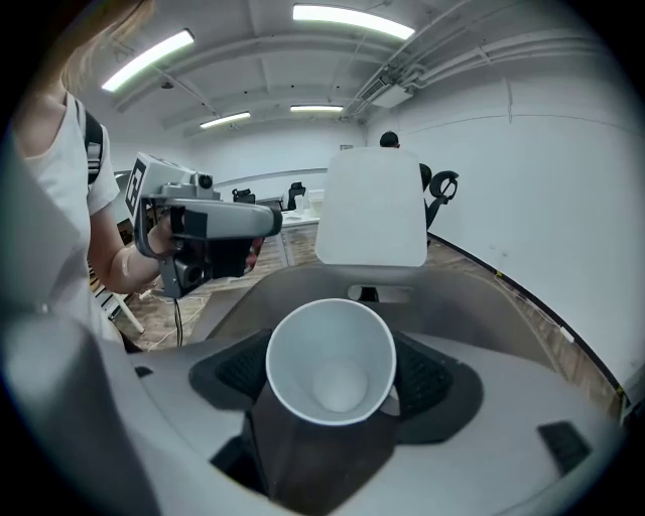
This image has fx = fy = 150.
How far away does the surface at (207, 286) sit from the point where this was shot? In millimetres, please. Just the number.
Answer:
1711
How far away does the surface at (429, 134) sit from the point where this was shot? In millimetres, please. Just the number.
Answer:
2020
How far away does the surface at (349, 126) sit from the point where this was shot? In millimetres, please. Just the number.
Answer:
3932
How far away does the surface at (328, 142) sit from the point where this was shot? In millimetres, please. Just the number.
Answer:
4081
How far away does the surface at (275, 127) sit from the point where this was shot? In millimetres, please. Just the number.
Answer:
3544
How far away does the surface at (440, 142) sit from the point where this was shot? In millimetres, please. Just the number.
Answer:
1870
